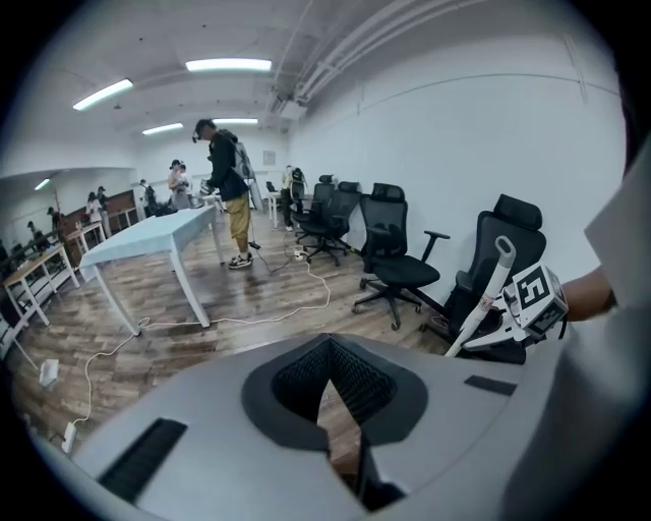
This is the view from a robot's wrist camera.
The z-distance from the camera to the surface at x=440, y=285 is 1.252 m.
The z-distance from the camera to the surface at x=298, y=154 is 4.061 m.
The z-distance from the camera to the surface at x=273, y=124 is 4.120 m.
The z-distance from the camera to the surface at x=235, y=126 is 3.722 m.
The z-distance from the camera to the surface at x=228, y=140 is 1.127 m.
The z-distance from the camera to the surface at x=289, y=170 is 2.888 m.
